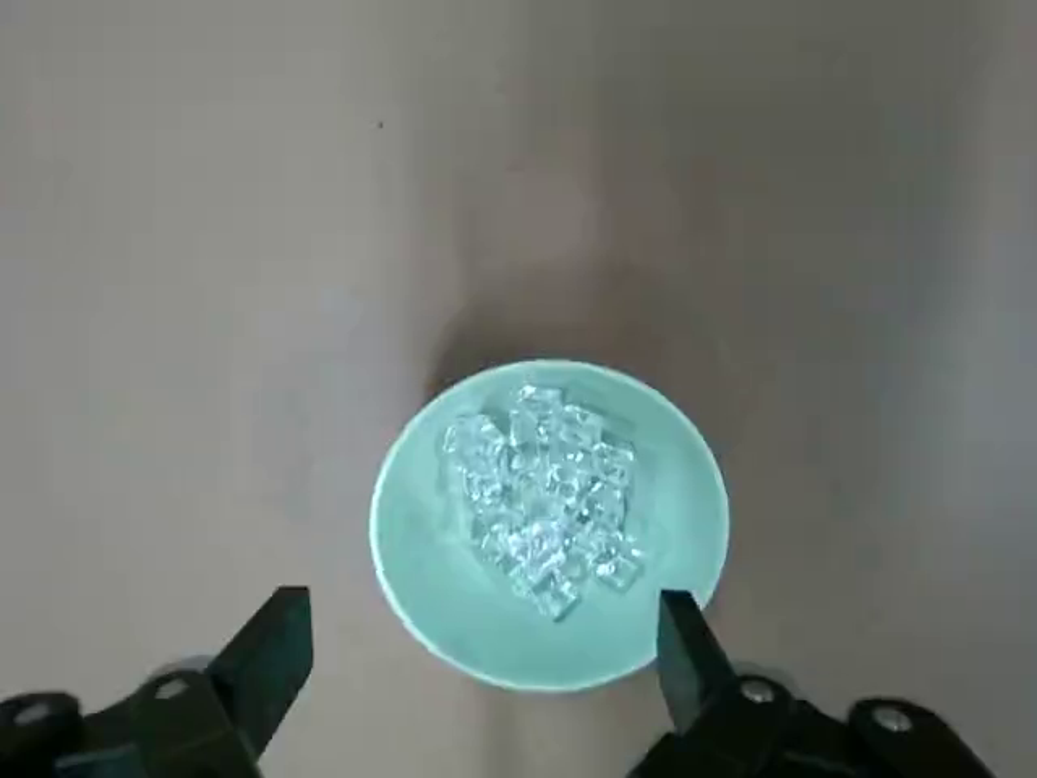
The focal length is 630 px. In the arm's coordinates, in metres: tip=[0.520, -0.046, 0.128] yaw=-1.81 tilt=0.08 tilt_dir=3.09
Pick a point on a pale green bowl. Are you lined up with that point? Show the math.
Pale green bowl: pixel (456, 607)
Where the gripper would land: (502, 463)
Offset right in the picture ≈ -0.020 m
Offset up in the picture ≈ -0.059 m
Picture right, in the arm's axes = (cos(yaw), sin(yaw)) = (cos(-1.81), sin(-1.81)) = (-0.237, -0.972)
Picture up, in the arm's axes = (-sin(yaw), cos(yaw)) = (0.972, -0.237)
Move = offset right × picture right + offset up × picture up = -0.020 × (-0.237, -0.972) + (-0.059) × (0.972, -0.237) = (-0.053, 0.033) m
Target = tip + move = (0.520, -0.046) + (-0.053, 0.033) = (0.467, -0.013) m
Distance to move = √((-0.053)² + 0.033²) = 0.062 m
Lined up (within 0.02 m)? 0.062 ≥ 0.02, so no
